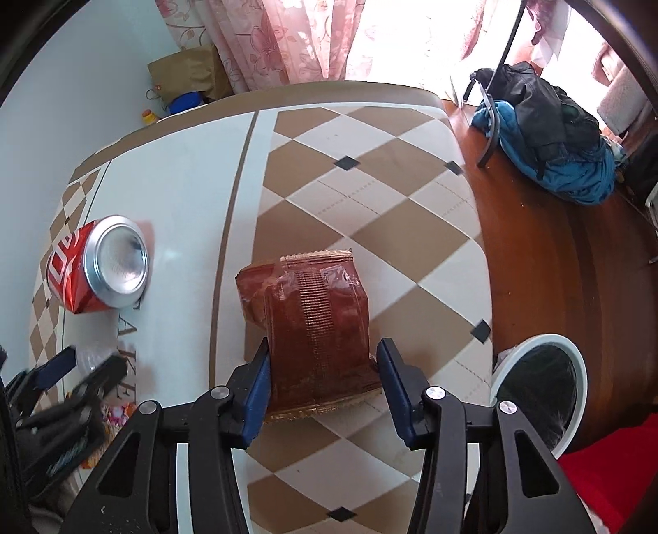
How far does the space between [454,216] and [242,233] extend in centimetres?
14.3

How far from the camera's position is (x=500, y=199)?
2.005 ft

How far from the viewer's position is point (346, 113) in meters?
0.184

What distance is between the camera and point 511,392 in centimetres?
40.6

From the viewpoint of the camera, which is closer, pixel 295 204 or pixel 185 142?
pixel 295 204

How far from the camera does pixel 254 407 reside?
0.253 ft

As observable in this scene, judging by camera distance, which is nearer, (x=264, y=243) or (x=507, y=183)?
(x=264, y=243)

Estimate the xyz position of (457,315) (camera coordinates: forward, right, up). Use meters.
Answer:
(0.135, 0.078, -0.022)

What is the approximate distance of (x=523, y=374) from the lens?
1.235ft

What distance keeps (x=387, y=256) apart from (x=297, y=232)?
58 mm

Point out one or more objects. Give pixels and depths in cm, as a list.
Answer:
- counter (370, 197): 15.9 cm
- brown wrapper (315, 329): 10.8 cm

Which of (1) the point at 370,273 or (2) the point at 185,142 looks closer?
(1) the point at 370,273

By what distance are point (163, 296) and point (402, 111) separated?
24.6cm

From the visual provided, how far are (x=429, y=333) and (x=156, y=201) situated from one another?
238 millimetres

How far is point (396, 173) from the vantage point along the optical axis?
163mm

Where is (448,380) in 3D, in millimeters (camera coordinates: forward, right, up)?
(126, 70, -59)

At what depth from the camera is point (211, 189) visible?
0.176 m

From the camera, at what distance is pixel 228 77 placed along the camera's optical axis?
62.0cm
